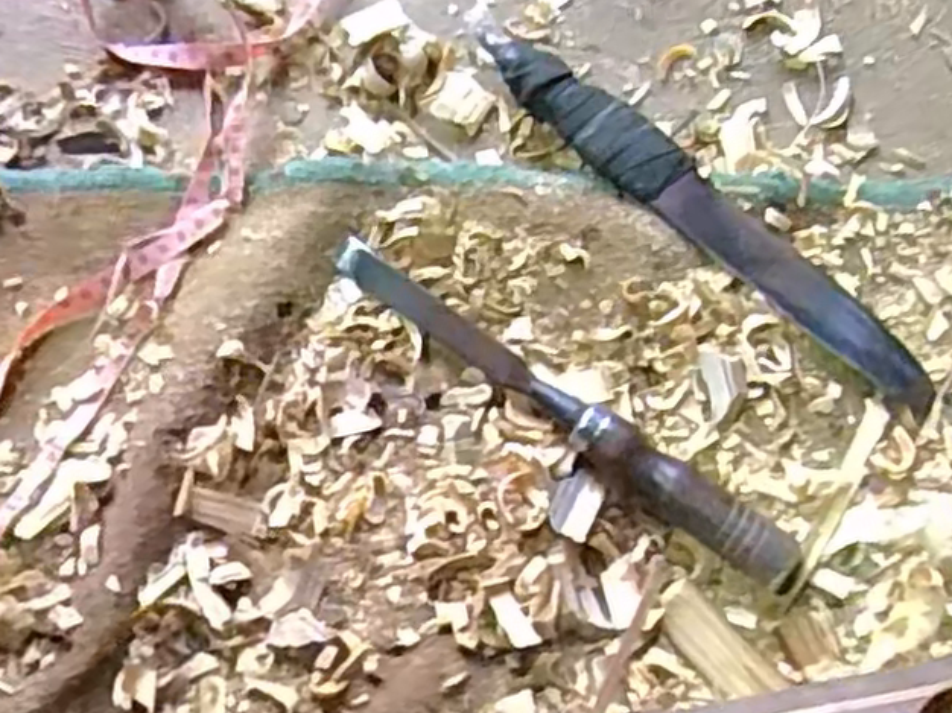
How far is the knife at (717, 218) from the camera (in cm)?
48.8
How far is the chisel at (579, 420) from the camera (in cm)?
46.1
